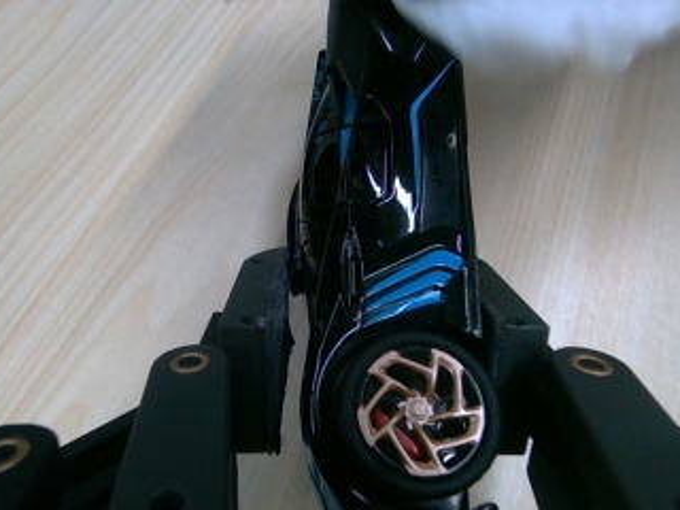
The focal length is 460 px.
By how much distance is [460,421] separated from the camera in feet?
0.22

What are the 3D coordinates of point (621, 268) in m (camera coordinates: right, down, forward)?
(0.084, 0.004, 0.141)

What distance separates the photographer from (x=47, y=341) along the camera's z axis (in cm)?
13.6

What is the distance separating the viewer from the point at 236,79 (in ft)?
0.60

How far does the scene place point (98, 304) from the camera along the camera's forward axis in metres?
0.14

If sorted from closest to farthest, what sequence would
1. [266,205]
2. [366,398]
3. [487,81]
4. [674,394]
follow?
[366,398] → [674,394] → [266,205] → [487,81]

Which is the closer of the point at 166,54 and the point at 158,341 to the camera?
the point at 158,341

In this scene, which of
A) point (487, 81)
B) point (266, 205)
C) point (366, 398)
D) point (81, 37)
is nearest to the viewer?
point (366, 398)

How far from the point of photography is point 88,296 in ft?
0.47

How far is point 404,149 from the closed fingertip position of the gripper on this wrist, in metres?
0.04

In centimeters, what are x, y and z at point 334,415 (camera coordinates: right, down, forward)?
(-0.1, 2.5, 7.1)

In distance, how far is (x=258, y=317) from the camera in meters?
0.07

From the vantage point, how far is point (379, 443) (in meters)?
0.07

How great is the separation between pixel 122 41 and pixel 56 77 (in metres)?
0.03

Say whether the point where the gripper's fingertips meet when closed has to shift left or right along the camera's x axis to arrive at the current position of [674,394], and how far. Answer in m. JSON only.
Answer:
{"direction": "right", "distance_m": 0.084}

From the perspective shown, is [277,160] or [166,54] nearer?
[277,160]

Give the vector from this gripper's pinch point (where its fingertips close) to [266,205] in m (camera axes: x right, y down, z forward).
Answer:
(-0.030, -0.024, 0.041)

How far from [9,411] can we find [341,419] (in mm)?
112

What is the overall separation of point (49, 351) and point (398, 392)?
0.12 metres

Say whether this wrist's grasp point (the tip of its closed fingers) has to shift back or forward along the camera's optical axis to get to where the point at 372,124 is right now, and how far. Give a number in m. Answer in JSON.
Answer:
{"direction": "back", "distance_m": 0.030}

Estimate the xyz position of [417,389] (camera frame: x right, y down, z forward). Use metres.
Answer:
(0.012, 0.020, 0.069)

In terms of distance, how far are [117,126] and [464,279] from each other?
0.15 meters

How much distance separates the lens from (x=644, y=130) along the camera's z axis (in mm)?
164

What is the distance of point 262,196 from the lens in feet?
0.51

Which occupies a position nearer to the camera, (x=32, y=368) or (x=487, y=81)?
(x=32, y=368)

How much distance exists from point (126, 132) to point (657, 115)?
0.635 ft
